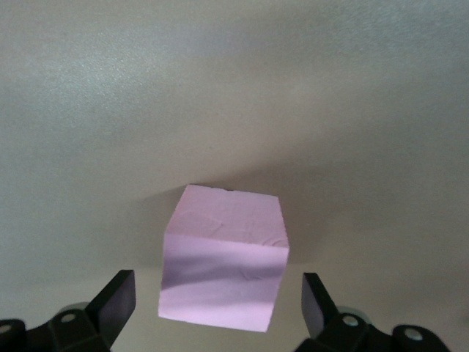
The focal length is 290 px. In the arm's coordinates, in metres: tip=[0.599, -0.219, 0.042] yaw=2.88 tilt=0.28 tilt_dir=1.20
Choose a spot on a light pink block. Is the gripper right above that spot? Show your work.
Light pink block: pixel (224, 257)
Spot straight below the gripper: (218, 286)
Gap right in the image ≈ 0.005 m
Gap up in the image ≈ 0.028 m
Image right, in the arm's axes = (cos(yaw), sin(yaw)) = (cos(2.88), sin(2.88)) = (-0.966, 0.259)
Image up, in the arm's axes = (-sin(yaw), cos(yaw)) = (-0.259, -0.966)
Move = gap right * image right + gap up * image up = 0.005 * (-0.966, 0.259) + 0.028 * (-0.259, -0.966) = (-0.012, -0.026) m
Goal = tip + move = (0.599, -0.219) + (-0.012, -0.026) = (0.587, -0.245) m
Distance to move = sqrt((-0.012)^2 + (-0.026)^2) = 0.029 m
Lined up (within 0.02 m)? 0.029 >= 0.02, so no
